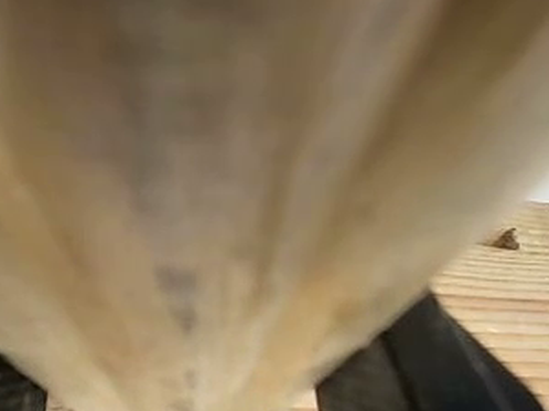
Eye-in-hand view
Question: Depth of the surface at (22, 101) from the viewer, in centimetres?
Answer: 4.4

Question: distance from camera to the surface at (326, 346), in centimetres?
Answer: 7.2

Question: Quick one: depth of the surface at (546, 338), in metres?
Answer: 0.174

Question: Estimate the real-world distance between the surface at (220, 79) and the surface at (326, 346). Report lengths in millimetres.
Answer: 40

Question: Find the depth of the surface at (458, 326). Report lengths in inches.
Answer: 2.8

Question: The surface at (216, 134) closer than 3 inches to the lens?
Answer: yes

